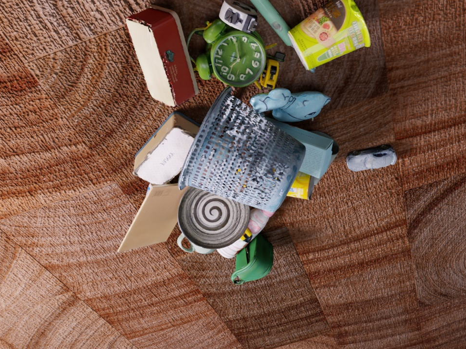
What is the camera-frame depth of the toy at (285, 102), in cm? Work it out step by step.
Opposite edges: (249, 99), (323, 107)
Actual size parallel to the image plane ≈ 15.6 cm
Size in the image = √((323 − 249)² + (107 − 99)²) = 74 px
Focal length ≈ 450 px
Distance from the camera = focal length × actual size / size in the image = 450 × 15.6 / 74 = 94.9 cm
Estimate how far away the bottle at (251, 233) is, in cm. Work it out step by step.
Opposite edges: (264, 210), (223, 257)
Actual size parallel to the image plane ≈ 16.5 cm
Size in the image = √((264 − 223)² + (257 − 210)²) = 62 px
Distance from the camera = focal length × actual size / size in the image = 450 × 16.5 / 62 = 119.8 cm
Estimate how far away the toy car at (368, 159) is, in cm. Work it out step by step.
Opposite edges: (346, 163), (396, 153)
Actual size parallel to the image plane ≈ 12.5 cm
Size in the image = √((396 − 346)² + (163 − 153)²) = 51 px
Distance from the camera = focal length × actual size / size in the image = 450 × 12.5 / 51 = 110.3 cm
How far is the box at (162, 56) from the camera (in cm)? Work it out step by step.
Opposite edges: (148, 7), (180, 104)
Actual size parallel to the image plane ≈ 18.5 cm
Size in the image = √((180 − 148)² + (104 − 7)²) = 102 px
Distance from the camera = focal length × actual size / size in the image = 450 × 18.5 / 102 = 81.6 cm
